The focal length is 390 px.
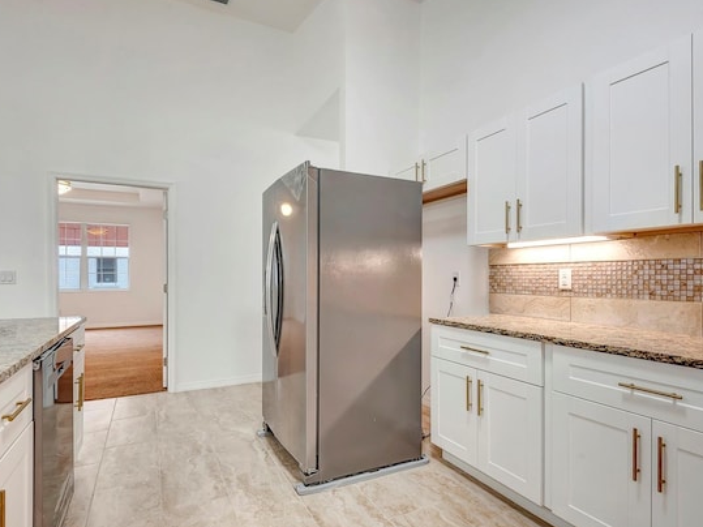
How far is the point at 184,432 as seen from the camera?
9.44 feet

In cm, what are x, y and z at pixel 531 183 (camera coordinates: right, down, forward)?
(98, -44, 219)

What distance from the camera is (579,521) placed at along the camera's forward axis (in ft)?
5.55

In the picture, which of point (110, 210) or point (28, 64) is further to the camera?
point (110, 210)

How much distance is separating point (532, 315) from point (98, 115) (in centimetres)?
401

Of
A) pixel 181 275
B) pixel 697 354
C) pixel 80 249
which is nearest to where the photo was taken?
pixel 697 354

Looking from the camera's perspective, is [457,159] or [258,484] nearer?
[258,484]

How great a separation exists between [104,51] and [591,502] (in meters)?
4.81

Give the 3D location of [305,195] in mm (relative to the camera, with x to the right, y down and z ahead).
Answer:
(-255, -378, 2156)

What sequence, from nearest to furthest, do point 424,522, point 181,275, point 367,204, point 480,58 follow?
point 424,522 → point 367,204 → point 480,58 → point 181,275

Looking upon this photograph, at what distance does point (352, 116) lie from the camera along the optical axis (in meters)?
3.35

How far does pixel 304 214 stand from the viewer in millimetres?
2168

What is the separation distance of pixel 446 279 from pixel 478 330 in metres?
1.11

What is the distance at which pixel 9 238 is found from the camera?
323cm

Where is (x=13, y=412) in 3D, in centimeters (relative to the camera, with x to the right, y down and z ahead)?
(-102, 45, 114)

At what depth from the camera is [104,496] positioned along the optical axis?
2.03m

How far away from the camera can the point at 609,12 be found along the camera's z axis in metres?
2.23

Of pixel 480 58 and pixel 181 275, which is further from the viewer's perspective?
pixel 181 275

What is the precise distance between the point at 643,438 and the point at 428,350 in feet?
6.58

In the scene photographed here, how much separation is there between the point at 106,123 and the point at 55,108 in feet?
1.31

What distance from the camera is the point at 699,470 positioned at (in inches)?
53.7

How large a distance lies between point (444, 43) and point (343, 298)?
252 cm

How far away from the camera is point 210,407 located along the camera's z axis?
3.40 metres
